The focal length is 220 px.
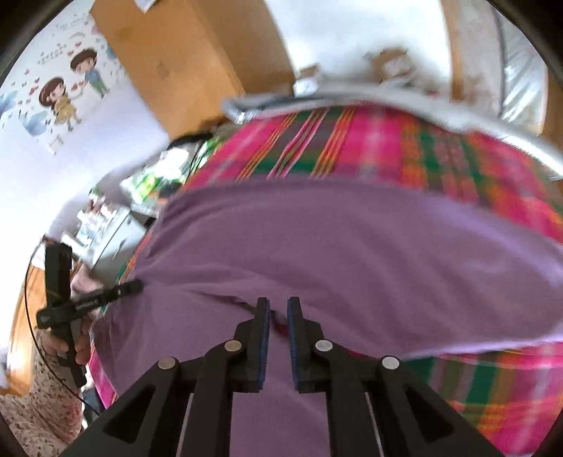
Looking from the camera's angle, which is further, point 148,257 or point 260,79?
point 260,79

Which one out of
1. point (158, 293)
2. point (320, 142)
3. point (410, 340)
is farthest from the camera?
point (320, 142)

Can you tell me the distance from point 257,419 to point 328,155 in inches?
13.29

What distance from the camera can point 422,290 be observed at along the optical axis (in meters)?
0.15

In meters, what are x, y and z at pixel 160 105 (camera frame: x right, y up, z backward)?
(-0.764, 0.911, -1.005)

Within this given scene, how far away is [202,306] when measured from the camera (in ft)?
0.68

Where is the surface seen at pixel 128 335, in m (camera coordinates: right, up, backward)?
(-0.214, -0.125, -0.231)

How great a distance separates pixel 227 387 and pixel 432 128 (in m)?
0.44

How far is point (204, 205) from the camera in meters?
0.30

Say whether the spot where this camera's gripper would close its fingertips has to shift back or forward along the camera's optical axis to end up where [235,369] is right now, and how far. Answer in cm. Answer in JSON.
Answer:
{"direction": "back", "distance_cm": 6.1}

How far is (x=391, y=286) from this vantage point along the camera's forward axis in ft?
0.53

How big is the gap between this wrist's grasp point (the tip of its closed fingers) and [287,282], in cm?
6.5

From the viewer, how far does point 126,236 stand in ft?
2.78

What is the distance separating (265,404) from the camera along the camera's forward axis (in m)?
0.14

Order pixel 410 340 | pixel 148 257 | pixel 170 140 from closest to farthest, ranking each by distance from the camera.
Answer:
pixel 410 340, pixel 148 257, pixel 170 140

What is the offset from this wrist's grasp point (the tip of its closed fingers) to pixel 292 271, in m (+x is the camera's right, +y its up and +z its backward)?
(0.011, 0.014, -0.069)

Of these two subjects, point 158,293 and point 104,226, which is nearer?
point 158,293

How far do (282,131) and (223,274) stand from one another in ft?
1.07

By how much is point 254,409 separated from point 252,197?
0.24 m

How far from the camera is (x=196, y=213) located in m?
0.30

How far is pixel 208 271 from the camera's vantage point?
0.23 m

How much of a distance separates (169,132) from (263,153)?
1.33m

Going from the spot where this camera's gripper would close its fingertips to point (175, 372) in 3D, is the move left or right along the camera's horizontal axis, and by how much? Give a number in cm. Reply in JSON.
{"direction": "left", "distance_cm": 3.7}

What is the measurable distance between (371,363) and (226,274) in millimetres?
176

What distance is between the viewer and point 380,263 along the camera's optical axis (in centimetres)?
17.5

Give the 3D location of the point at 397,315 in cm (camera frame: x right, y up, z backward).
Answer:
(9.2, -5.3, -14.6)

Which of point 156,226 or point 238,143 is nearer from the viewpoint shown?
point 156,226
